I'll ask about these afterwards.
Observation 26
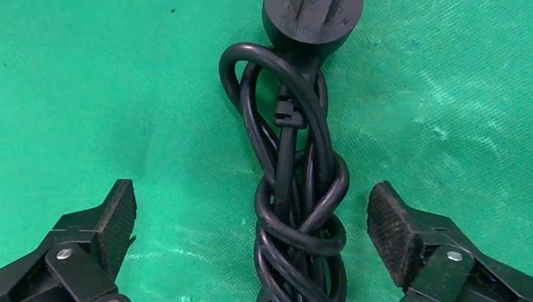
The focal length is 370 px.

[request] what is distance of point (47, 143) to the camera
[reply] 16.3 cm
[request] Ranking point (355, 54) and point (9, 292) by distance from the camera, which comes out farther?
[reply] point (355, 54)
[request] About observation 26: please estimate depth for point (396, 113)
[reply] 16.3 cm
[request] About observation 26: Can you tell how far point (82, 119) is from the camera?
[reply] 16.2 cm
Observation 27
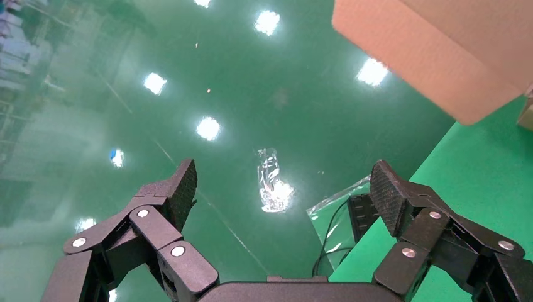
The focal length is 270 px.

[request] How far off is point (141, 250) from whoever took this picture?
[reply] 10.3 cm
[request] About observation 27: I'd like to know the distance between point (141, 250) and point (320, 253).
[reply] 23.0 cm
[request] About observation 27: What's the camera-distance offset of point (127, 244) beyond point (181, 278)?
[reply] 2.3 cm
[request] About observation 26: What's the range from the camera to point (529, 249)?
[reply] 16.5 cm
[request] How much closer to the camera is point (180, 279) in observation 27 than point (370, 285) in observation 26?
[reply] 9.6 cm
